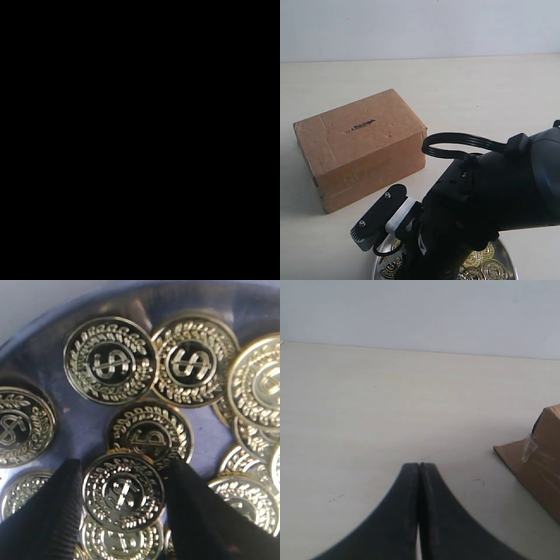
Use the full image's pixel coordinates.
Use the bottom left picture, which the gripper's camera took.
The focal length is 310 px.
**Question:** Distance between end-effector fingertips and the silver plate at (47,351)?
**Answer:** About 57 mm straight-line.

